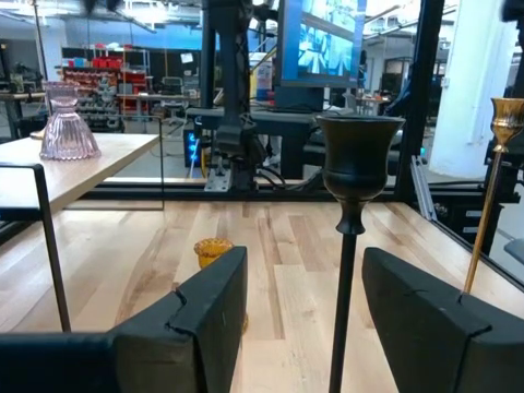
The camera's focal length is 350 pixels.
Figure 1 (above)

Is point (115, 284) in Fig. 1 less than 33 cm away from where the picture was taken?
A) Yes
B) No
B)
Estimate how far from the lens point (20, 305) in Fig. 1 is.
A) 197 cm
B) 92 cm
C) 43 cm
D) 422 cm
C)
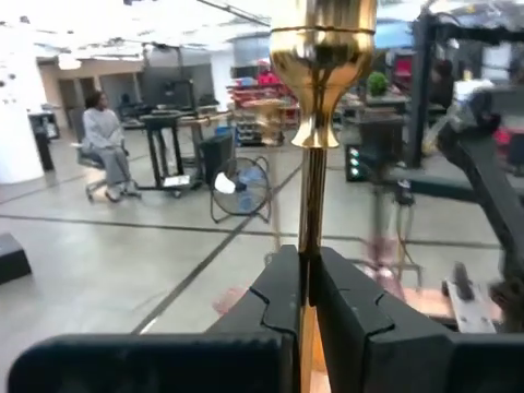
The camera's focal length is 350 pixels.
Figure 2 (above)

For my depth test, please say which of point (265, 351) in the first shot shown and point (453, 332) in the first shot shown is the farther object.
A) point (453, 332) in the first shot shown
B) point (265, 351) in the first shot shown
B)
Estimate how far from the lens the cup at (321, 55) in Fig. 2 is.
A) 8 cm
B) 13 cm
A)
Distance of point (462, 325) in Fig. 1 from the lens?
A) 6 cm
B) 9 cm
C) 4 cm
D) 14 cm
A)
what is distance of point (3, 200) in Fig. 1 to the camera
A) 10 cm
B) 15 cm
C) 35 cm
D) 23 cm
C)
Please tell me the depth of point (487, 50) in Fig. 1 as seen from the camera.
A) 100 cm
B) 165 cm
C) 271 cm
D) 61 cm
C)
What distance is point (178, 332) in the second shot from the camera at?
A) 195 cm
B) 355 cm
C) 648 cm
A)
